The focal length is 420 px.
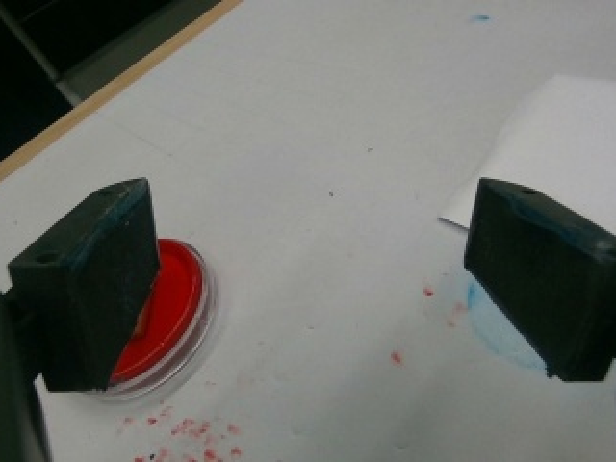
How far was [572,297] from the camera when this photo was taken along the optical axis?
7.7cm

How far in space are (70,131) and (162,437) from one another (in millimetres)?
316

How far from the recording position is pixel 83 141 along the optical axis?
0.348 m

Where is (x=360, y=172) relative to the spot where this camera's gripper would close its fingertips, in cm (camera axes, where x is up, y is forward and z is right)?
(2.6, 11.2, 2.7)

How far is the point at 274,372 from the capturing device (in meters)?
0.164

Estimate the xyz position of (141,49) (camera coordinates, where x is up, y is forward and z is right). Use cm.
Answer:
(71.4, 160.7, -65.4)

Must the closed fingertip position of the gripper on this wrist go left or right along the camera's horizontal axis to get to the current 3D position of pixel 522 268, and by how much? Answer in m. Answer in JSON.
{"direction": "right", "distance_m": 0.045}

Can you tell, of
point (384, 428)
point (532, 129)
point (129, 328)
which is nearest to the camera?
point (129, 328)

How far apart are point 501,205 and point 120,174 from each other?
0.270m

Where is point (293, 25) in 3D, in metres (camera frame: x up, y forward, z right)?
(0.177, 0.360, -0.013)

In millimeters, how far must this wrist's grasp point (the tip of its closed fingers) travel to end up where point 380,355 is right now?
74

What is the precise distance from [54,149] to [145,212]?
325mm

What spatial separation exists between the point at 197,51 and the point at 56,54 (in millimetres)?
1332

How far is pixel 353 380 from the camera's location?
6.01 inches

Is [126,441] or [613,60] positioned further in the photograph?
[613,60]

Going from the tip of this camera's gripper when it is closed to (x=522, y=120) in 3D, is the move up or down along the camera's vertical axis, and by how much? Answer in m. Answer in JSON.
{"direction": "up", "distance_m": 0.049}

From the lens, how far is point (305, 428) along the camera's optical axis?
14.7 cm

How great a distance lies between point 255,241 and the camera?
212 mm

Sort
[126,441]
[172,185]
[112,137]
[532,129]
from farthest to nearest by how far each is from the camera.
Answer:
[112,137] > [172,185] > [532,129] > [126,441]

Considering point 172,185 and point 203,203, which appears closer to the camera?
point 203,203

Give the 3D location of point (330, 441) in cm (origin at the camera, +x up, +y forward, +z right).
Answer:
(-7.2, 14.2, 0.7)

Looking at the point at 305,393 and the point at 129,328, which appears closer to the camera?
the point at 129,328

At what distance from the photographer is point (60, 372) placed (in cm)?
7.2

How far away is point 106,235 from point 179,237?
0.155 metres

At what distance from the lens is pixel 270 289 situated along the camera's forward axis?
19.0 centimetres

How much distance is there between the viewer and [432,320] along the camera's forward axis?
0.519 ft

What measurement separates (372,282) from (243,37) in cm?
29.5
